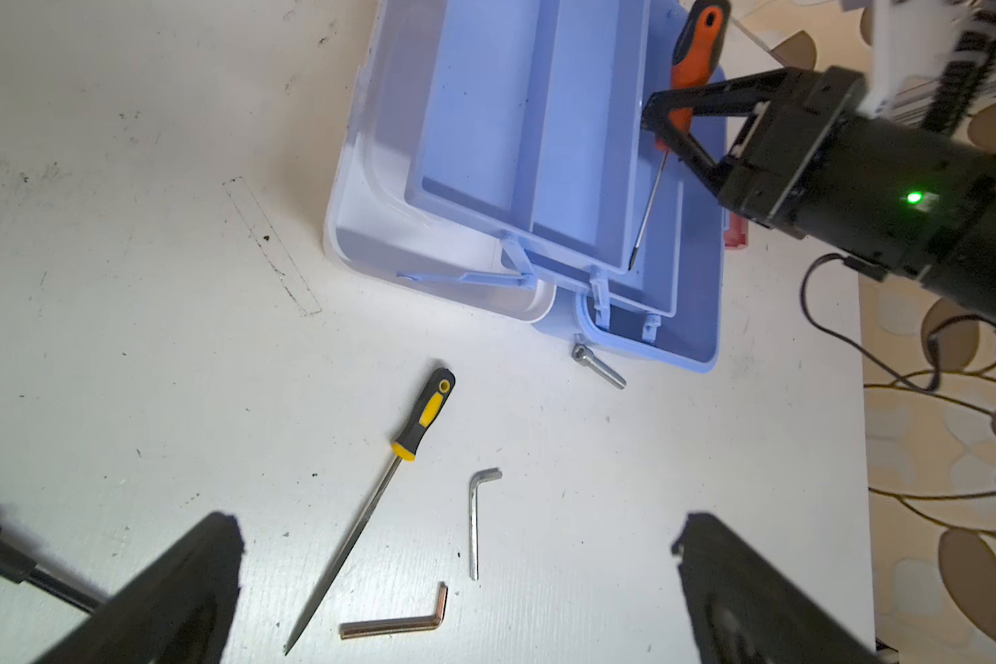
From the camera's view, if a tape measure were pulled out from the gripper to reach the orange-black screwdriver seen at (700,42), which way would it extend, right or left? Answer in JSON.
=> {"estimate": "right"}
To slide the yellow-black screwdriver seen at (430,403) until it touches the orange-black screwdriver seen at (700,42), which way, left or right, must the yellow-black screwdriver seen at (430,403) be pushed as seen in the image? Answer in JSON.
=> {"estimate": "right"}
